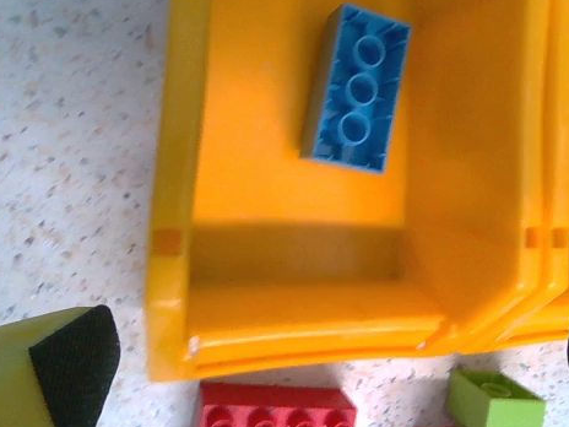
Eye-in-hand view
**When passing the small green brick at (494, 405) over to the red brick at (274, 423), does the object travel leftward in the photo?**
yes

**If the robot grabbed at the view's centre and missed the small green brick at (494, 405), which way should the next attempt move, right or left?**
right

